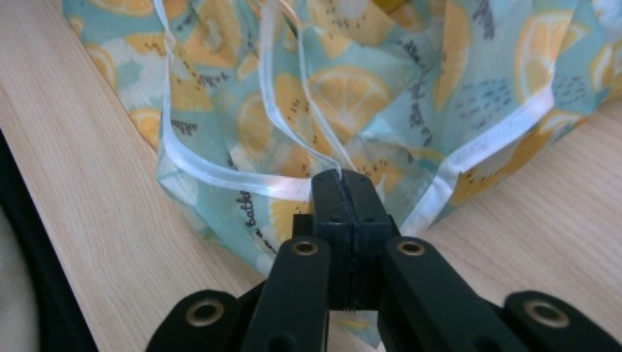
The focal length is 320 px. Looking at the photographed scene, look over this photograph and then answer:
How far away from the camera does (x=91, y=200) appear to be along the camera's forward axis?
0.502ft

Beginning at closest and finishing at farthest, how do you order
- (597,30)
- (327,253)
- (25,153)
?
1. (327,253)
2. (597,30)
3. (25,153)

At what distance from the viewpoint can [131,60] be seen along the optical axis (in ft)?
0.57

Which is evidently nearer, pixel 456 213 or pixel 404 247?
pixel 404 247

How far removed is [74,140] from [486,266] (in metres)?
0.21

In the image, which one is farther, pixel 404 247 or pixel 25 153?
pixel 25 153

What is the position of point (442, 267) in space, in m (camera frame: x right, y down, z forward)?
(0.026, 0.018, 0.064)

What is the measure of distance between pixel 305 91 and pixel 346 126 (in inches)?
1.08

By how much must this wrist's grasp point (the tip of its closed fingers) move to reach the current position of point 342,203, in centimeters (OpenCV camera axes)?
(0.0, 0.1, -2.3)

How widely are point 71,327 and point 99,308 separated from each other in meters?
0.02

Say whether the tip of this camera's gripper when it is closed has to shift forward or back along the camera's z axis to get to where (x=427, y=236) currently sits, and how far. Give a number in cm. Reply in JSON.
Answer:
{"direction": "forward", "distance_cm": 3.0}

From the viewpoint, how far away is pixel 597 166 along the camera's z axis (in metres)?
0.15

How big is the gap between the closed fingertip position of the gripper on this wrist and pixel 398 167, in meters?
0.04

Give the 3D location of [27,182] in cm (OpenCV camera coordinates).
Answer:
(-14.1, 0.3, 15.7)

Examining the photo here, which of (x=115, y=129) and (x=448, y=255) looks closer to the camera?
(x=448, y=255)

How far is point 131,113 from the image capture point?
16.8cm

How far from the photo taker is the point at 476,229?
0.469 ft

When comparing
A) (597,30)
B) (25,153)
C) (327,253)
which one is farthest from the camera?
(25,153)

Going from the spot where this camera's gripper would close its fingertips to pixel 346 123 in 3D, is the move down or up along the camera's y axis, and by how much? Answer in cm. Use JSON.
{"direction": "up", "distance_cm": 3.1}

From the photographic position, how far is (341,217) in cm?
8.3

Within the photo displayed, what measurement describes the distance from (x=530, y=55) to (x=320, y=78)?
9.1cm

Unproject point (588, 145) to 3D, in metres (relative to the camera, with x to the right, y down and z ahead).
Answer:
(0.137, -0.015, 0.156)

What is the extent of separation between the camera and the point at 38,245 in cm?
15.2

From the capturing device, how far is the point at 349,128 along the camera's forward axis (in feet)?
0.49

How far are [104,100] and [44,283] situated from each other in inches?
3.79

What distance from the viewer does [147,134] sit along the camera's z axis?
16.3 centimetres

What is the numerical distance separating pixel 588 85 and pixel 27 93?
27.6 cm
